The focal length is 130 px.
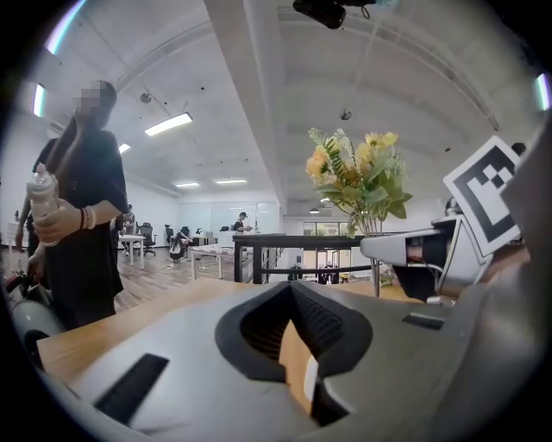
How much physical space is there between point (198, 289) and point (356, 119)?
142.53 inches

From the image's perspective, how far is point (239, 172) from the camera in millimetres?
4822

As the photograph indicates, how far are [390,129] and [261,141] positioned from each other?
3.160 metres

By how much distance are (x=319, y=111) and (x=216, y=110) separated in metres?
2.135

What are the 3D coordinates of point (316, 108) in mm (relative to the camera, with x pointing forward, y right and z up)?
(2083, 700, 2211)

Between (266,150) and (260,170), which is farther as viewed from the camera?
(260,170)

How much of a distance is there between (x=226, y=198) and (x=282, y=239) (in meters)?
4.696

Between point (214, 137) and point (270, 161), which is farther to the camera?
point (214, 137)

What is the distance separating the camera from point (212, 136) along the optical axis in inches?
112.22

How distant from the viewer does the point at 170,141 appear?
2.683 metres

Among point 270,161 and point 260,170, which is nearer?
point 270,161

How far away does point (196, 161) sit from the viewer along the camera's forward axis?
3.890 meters

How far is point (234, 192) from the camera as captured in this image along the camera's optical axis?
4.949m

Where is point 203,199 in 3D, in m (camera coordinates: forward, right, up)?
(4.873, -3.211, 0.796)

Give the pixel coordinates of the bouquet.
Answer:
(359, 178)

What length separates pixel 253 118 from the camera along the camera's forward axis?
1.047 metres

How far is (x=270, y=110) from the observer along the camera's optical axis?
1.088 metres

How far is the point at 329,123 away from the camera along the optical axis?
8.081 feet
